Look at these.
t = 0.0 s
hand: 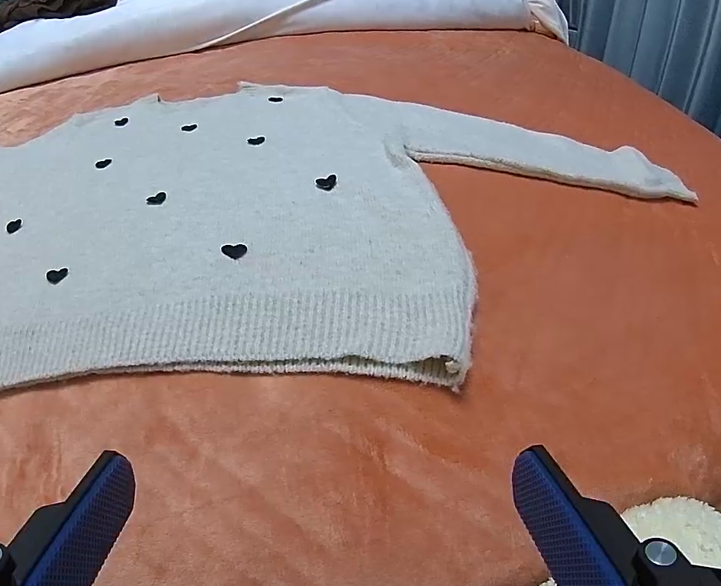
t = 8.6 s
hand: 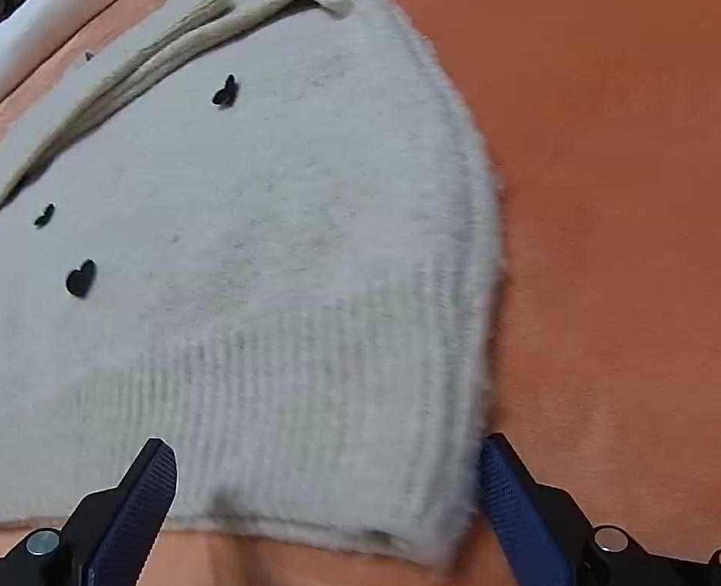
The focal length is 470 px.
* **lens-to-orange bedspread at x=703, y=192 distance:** 4.7 in
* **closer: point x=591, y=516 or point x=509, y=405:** point x=591, y=516
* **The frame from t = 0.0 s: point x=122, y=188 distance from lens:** 17.9 in
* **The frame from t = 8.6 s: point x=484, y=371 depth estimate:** 4.6 in
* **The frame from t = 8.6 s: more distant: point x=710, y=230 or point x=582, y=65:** point x=582, y=65
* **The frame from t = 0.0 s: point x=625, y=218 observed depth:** 19.2 in
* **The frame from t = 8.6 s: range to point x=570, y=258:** 5.0 in
